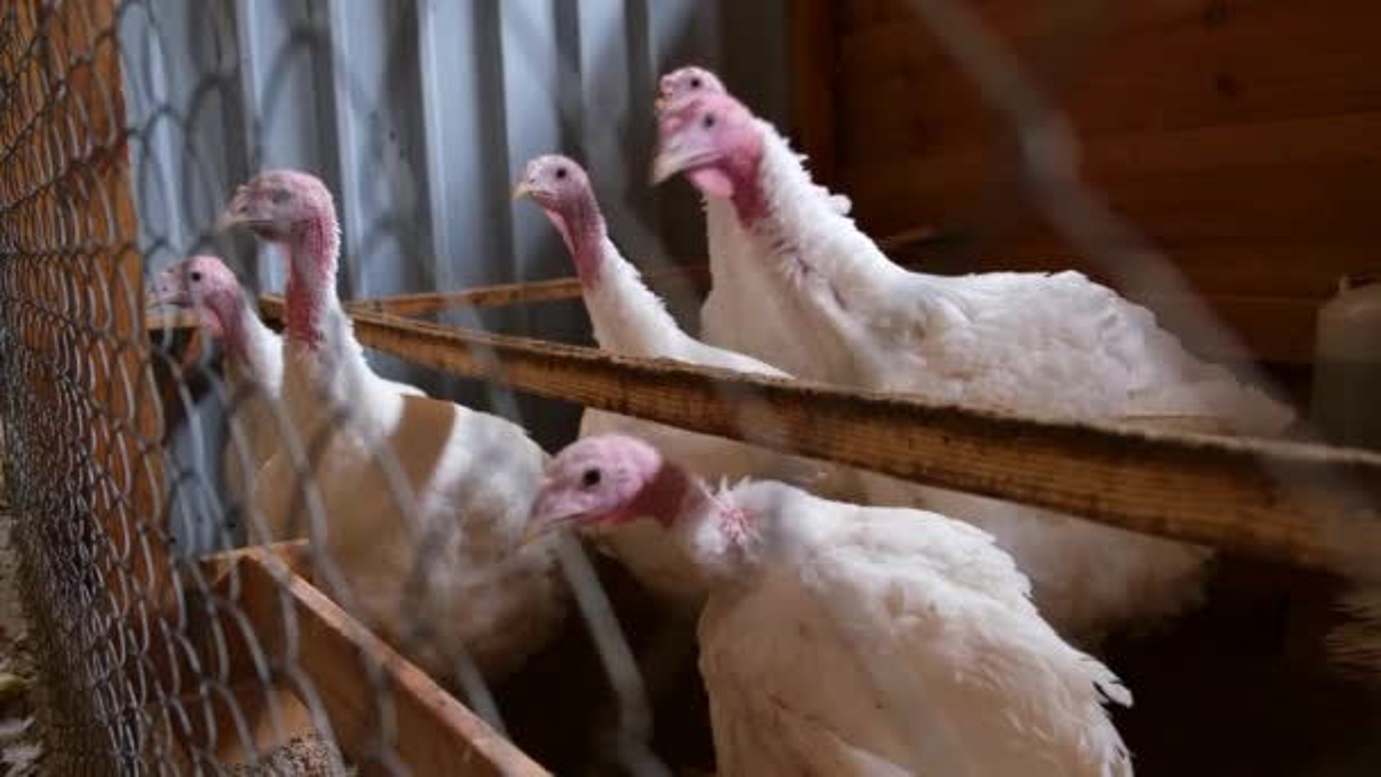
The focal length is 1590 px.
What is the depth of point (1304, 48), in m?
1.801
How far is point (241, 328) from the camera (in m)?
1.936
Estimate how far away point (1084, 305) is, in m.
1.728
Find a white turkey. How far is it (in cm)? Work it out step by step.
Pixel: (959, 357)
Endpoints: (659, 121), (1204, 553)
Span in pixels = √((1204 - 659)² + (553 - 121)²) = 695 px
True span ≈ 73.0 cm
Distance from the camera = focal length · true span / span in pixels = 1590 · 73.0 / 695 = 167.0 cm
